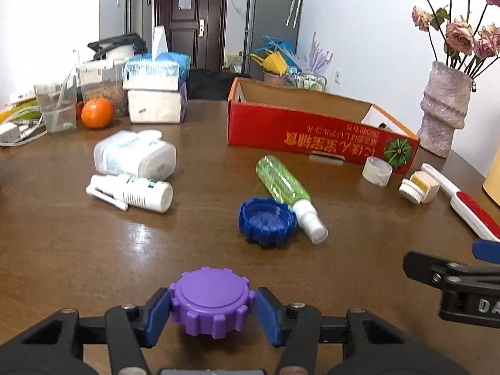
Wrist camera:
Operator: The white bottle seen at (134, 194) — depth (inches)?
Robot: 10.5
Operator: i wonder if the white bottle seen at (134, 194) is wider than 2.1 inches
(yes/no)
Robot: no
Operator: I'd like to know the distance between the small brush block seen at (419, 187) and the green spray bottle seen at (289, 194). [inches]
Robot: 9.4
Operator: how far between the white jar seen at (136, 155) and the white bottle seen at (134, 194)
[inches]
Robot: 1.9
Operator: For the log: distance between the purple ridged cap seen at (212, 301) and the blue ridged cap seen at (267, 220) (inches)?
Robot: 5.3
